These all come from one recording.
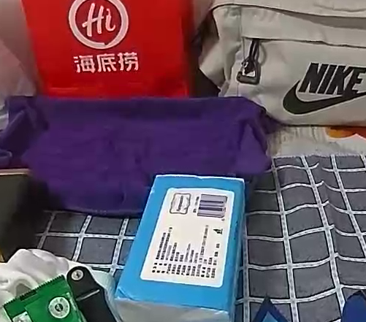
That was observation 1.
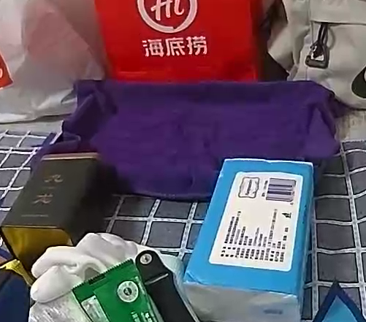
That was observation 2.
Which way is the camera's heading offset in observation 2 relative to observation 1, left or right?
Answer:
left
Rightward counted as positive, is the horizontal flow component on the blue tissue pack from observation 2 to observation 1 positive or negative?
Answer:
negative
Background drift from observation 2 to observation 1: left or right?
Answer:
left
